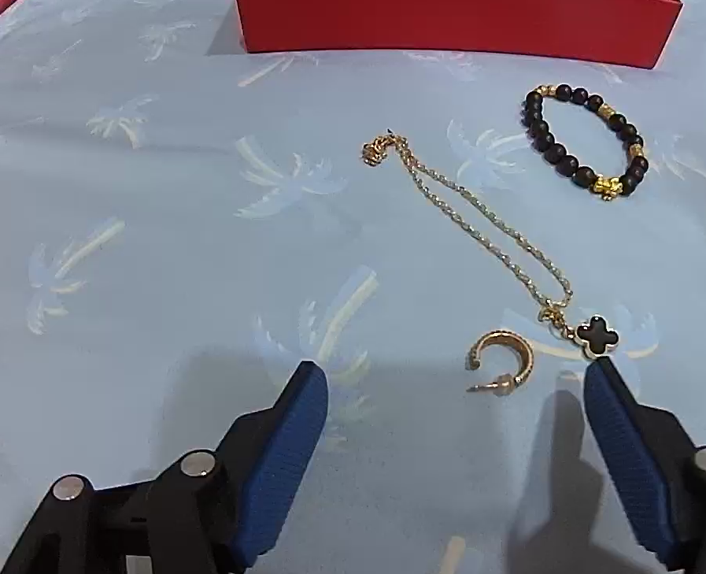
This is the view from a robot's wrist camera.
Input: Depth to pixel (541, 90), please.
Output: 8.0in
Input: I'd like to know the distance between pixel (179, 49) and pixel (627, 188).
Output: 9.9in
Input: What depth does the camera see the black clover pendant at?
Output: 5.2in
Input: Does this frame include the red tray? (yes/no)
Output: Yes
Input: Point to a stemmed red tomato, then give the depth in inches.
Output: Stemmed red tomato not visible
